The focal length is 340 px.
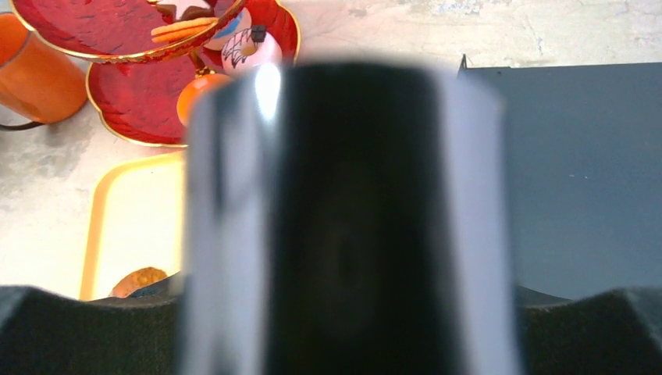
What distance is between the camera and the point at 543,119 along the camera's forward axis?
0.289 m

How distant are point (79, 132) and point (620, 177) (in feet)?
1.782

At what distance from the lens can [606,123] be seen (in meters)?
0.283

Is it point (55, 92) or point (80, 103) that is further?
point (80, 103)

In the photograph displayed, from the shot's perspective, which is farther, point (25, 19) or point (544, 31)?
point (544, 31)

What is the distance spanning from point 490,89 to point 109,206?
0.392 metres

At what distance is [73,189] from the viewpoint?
0.362m

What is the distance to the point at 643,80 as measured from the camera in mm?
294

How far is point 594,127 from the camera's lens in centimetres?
28.2

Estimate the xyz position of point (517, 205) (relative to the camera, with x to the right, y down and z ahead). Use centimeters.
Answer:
(14.0, 1.0, 26.3)

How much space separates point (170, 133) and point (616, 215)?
0.407 m

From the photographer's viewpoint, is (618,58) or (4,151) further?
(4,151)

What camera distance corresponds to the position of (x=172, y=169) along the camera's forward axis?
1.164 feet

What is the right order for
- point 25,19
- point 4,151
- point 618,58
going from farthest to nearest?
point 4,151 > point 618,58 > point 25,19

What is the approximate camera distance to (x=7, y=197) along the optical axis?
14.43 inches

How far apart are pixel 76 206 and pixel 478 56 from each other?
1.520 ft

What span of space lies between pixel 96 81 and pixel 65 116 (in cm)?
7.0

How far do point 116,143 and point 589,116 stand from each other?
475 millimetres

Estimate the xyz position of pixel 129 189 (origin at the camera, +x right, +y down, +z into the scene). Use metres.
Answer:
(-0.218, -0.004, 0.353)

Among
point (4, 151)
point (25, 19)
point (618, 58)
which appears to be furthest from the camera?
point (4, 151)

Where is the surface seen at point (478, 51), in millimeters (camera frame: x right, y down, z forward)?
(159, -159, 378)

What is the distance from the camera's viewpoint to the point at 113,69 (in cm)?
38.5

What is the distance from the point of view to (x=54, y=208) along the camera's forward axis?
1.163 ft
